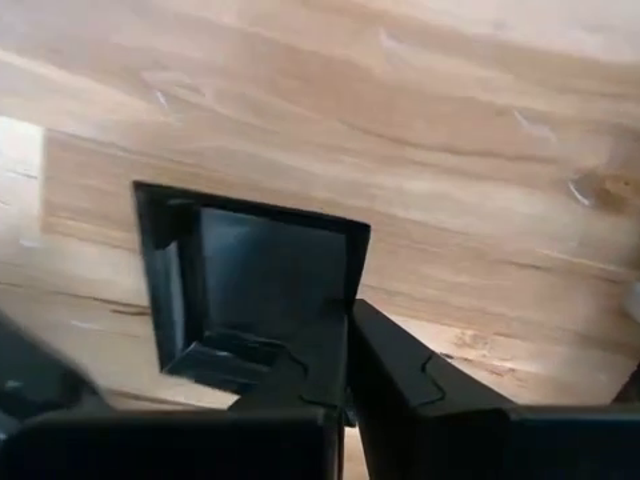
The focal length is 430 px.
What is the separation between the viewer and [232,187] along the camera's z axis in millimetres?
117

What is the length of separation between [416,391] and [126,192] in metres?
0.093

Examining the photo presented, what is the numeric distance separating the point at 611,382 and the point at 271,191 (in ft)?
0.449

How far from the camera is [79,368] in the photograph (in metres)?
0.141

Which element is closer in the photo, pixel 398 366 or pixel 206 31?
pixel 398 366

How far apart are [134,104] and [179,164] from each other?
0.018 m

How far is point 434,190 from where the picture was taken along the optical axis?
12.0 cm

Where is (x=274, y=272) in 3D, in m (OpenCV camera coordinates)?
(-0.014, 0.010, 0.131)

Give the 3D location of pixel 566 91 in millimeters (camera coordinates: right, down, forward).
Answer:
(63, -38, 112)

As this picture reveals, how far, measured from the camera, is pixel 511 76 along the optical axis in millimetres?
109

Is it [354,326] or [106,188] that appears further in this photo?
[106,188]

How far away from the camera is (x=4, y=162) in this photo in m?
0.111

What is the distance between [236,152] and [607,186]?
104mm

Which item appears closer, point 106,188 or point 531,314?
point 106,188

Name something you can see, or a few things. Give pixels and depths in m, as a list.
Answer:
- small square plate [255,300]: 0.137 m

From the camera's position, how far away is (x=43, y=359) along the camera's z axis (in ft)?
0.452

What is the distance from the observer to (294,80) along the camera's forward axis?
0.107 meters

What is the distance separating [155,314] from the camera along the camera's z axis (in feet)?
0.439
